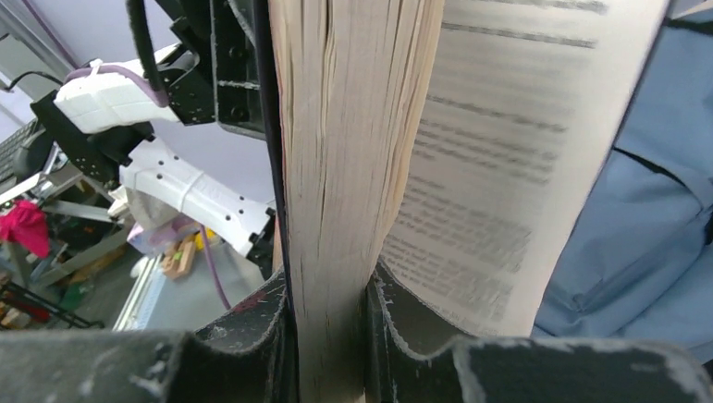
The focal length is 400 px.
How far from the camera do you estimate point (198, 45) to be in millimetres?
303

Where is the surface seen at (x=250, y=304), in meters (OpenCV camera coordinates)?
(-0.024, 0.023, 0.091)

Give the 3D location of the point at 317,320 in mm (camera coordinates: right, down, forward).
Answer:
(-9, 28, 94)

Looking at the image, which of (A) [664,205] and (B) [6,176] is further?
(B) [6,176]

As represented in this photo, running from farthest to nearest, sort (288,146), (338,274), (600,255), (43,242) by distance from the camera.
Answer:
(43,242), (600,255), (338,274), (288,146)

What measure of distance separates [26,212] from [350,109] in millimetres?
3965

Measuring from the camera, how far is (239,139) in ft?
2.666

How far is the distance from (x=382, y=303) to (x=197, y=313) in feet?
2.493

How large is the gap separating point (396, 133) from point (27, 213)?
13.011 feet

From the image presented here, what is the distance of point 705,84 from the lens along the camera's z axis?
428 mm

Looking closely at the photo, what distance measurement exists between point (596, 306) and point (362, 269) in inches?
11.56

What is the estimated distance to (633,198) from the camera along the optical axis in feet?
1.124

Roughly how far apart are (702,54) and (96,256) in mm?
4484

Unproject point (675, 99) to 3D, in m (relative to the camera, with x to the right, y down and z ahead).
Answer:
(0.353, -0.113, 0.445)

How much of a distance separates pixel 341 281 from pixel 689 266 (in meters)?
0.365

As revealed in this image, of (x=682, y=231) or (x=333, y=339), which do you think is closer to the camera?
(x=333, y=339)

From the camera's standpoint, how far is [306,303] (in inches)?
3.70

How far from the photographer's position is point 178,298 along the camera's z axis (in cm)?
83.8

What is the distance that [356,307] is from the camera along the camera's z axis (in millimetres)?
102

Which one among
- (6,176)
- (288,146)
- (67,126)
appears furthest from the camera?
(6,176)

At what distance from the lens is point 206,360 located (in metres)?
0.036

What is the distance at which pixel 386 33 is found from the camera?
0.070 metres

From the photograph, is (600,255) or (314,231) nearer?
(314,231)
